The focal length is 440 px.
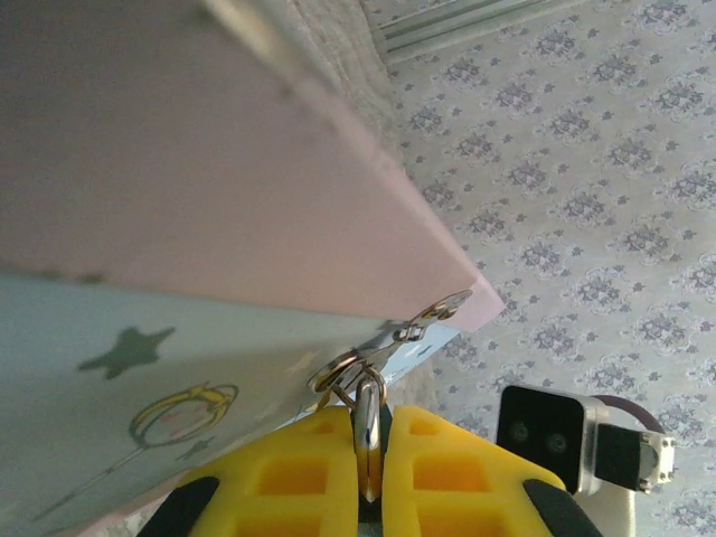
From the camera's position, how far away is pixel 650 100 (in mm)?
570

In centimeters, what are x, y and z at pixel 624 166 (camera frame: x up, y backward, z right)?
(13.7, -57.8, 34.7)

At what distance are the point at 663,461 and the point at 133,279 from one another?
0.727 feet

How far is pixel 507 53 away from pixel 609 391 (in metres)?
0.493

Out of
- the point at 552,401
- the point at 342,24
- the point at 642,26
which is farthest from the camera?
the point at 642,26

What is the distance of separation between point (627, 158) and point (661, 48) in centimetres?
14.7

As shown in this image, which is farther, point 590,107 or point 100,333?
point 590,107

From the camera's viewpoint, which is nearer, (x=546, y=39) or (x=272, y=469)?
(x=272, y=469)

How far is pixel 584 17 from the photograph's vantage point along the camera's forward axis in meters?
0.599

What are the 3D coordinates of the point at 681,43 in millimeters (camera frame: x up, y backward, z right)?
(291, -559, 410)

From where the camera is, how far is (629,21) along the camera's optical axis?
0.580 m

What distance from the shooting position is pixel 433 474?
7.0 centimetres

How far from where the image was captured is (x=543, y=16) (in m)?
0.618

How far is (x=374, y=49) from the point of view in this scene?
0.562 metres

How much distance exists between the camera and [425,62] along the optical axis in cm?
67.6

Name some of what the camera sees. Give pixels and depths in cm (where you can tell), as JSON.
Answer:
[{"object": "silvery metal hasp", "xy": [431, 313]}, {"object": "silvery steel shackle", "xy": [367, 416], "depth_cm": 7.6}]

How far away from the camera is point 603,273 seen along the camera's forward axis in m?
0.583

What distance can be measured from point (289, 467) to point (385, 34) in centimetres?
71.0
